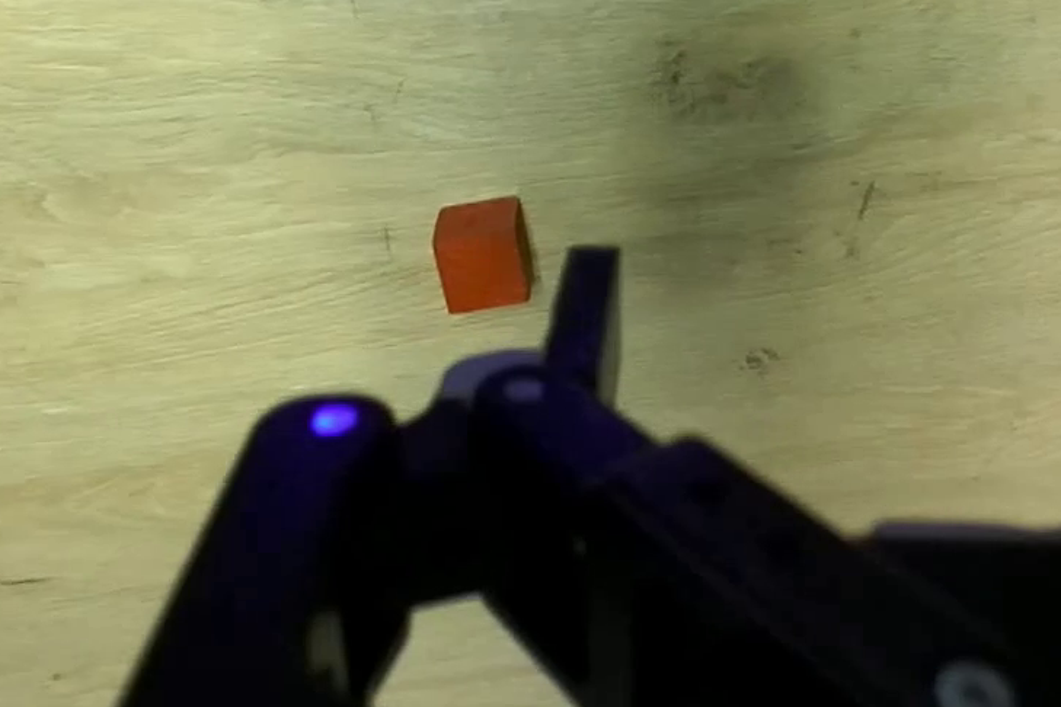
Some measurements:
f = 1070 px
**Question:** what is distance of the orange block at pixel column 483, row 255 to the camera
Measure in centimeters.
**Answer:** Close to 51cm.

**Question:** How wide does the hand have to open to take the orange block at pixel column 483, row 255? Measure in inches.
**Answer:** The orange block at pixel column 483, row 255: about 2in.

